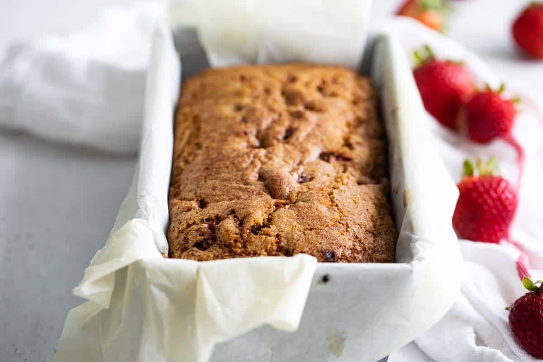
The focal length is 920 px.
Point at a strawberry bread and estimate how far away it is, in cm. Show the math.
Location: (279, 166)
Opposite edges: (173, 152), (387, 181)
Size in the image = √((387 − 173)² + (181 − 152)²) = 216 px
Actual size ≈ 11.0 cm
Distance = focal length × actual size / size in the image = 920 × 11.0 / 216 = 46.9 cm
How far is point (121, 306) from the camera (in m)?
0.40
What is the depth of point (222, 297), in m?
0.38
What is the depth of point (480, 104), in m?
0.56
